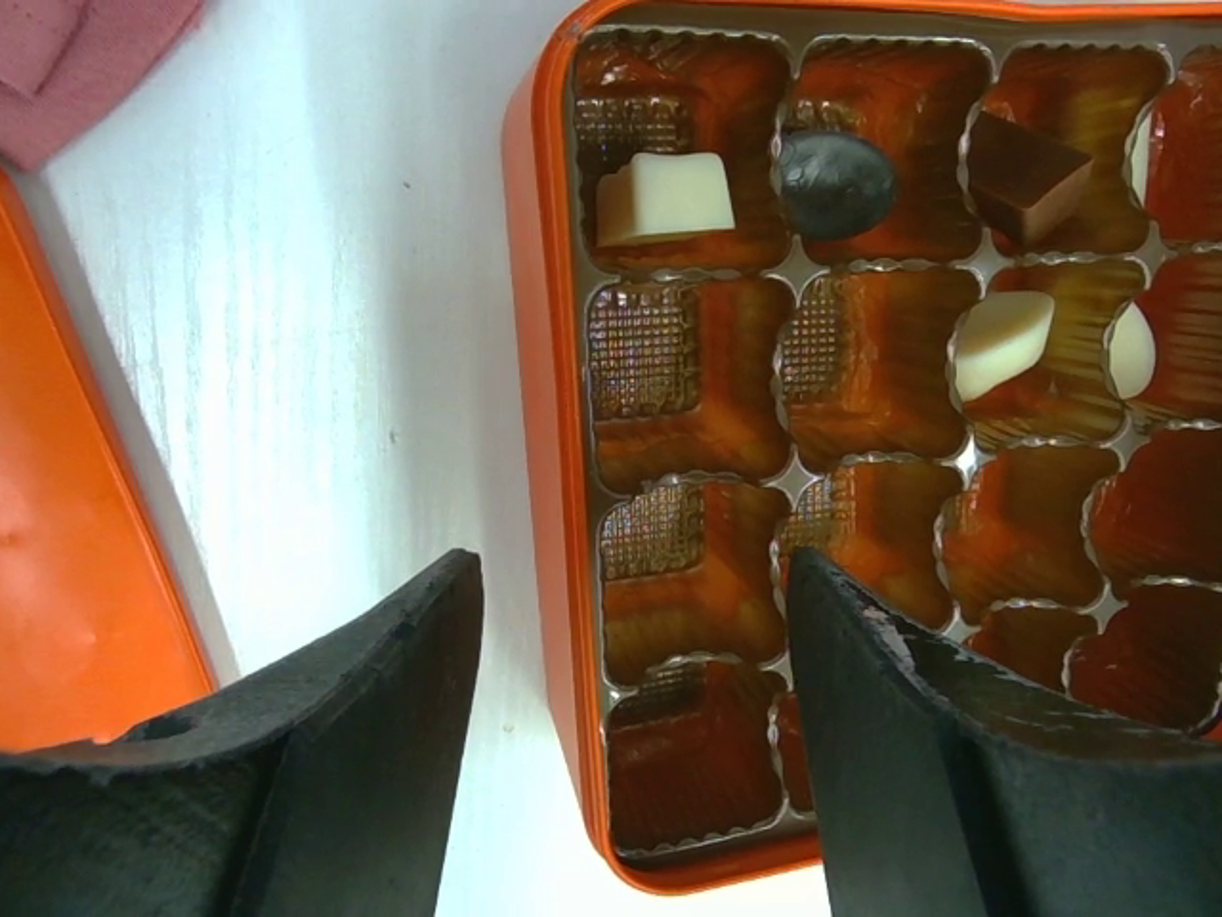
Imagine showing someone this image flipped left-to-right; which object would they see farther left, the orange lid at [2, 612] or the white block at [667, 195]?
The white block.
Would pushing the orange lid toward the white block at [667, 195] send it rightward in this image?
Yes.
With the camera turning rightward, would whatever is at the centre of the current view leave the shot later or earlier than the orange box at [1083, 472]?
Earlier.
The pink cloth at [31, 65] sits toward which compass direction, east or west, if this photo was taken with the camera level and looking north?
West.
